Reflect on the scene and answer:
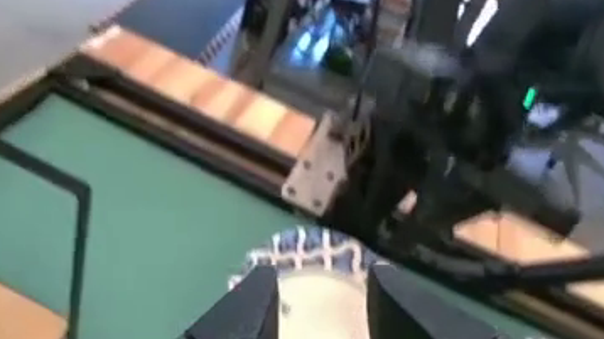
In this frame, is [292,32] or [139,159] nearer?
[139,159]

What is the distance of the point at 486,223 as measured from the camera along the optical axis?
0.712 meters

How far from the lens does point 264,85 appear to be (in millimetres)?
2347

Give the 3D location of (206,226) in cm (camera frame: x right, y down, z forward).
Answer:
(-9.8, 5.9, 55.3)

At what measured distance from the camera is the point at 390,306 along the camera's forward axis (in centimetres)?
9.0

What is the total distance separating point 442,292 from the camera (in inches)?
23.22

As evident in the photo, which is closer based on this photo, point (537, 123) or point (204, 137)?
point (537, 123)

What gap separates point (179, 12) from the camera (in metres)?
2.752

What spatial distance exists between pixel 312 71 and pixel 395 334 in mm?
2523

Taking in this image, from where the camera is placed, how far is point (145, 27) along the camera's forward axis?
254.1 centimetres

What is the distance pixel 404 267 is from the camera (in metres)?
0.601

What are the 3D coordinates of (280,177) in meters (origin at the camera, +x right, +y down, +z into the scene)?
(-0.025, 0.010, 0.638)

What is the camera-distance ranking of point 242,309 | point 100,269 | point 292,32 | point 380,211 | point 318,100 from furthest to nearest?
1. point 292,32
2. point 318,100
3. point 380,211
4. point 100,269
5. point 242,309

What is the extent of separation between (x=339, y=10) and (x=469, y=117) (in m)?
2.770

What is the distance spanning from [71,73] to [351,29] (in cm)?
238.7

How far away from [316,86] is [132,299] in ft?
6.787

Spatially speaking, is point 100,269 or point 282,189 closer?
point 100,269

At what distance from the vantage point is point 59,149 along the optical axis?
21.93 inches

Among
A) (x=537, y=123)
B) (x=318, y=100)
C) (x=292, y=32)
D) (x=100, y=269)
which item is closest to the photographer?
(x=537, y=123)

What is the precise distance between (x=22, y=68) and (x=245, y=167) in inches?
66.99

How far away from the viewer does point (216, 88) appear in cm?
73.8

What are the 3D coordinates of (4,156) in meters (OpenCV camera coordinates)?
(-0.165, -0.008, 0.293)

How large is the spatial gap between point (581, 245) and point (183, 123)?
2.270m
